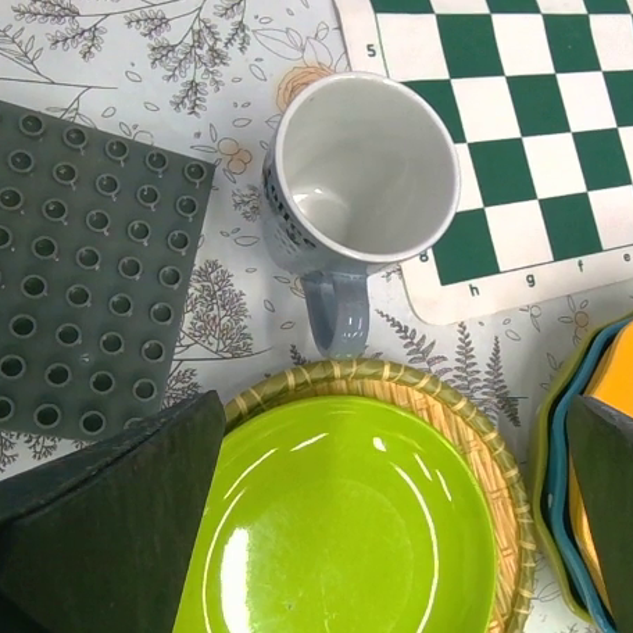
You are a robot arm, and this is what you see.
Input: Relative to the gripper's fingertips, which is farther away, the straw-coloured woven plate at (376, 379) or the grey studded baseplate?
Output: The grey studded baseplate
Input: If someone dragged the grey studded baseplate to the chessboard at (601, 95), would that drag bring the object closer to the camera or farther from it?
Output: Farther
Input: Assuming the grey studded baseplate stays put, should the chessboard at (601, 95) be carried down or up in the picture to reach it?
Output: Down
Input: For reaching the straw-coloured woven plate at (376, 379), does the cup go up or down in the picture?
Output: Down
